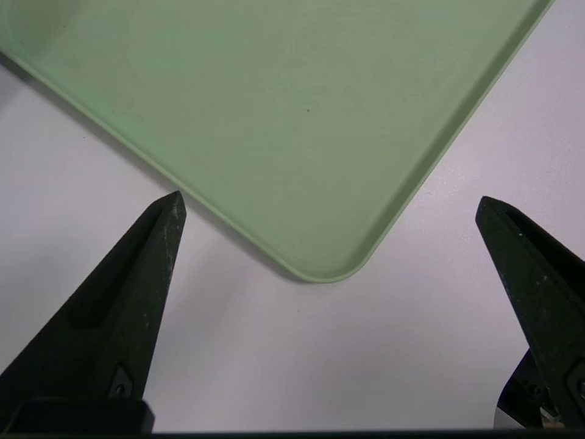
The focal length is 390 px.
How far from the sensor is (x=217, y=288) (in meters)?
0.244

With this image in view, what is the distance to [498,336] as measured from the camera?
27.2cm

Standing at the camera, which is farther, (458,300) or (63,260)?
(458,300)

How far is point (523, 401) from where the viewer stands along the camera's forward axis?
39.0 cm

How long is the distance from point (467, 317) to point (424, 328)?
0.107 ft

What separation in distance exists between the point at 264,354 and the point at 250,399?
0.096 feet

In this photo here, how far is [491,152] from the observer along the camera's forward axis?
0.274 metres

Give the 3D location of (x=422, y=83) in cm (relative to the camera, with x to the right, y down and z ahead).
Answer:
(8.9, -9.3, 26.5)

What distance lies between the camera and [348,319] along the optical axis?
0.256 metres

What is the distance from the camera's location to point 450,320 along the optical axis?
0.875ft

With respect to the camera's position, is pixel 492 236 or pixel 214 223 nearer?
pixel 492 236

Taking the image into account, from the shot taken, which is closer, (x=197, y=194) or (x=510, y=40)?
(x=197, y=194)

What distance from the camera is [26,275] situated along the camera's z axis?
228 millimetres

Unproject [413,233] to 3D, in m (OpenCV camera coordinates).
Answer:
(0.082, 0.009, 0.264)

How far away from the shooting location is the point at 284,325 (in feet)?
0.820

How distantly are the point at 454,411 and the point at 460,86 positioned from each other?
8.84 inches

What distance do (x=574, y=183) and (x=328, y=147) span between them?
0.621ft
